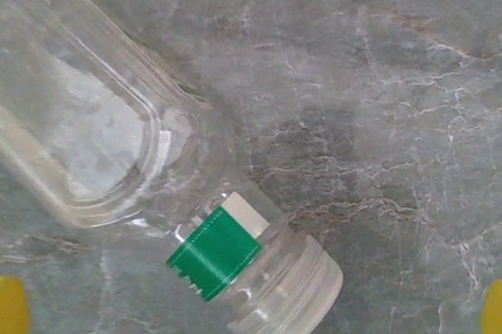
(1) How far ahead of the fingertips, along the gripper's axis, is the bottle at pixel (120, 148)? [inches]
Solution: Around 2.2 in
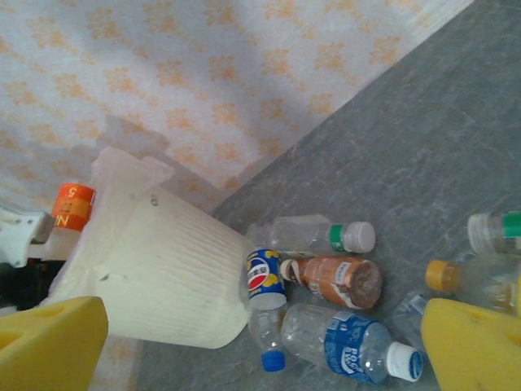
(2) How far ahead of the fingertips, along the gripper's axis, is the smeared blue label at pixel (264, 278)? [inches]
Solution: Around 12.1 in
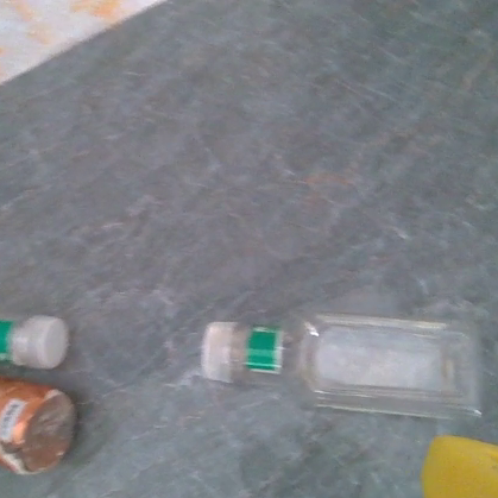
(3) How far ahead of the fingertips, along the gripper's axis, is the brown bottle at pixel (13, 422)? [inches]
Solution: Around 6.4 in
